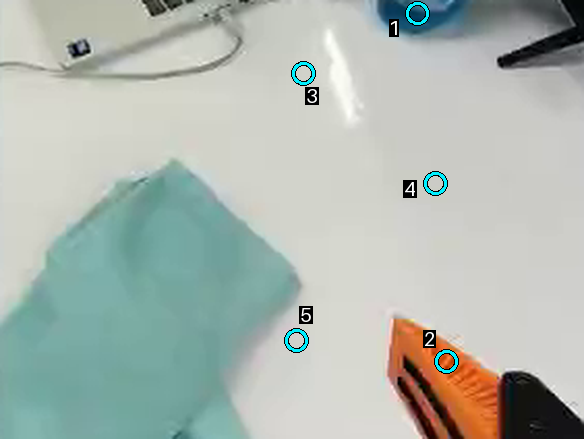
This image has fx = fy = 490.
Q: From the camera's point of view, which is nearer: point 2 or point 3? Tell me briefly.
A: It's point 2.
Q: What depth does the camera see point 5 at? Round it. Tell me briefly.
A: That's 0.35 m.
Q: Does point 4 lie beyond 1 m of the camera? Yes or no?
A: no
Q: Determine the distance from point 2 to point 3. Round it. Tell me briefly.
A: I get 0.35 m.
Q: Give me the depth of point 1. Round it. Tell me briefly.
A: Approximately 0.47 m.
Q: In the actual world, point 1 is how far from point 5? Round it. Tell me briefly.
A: I get 0.31 m.
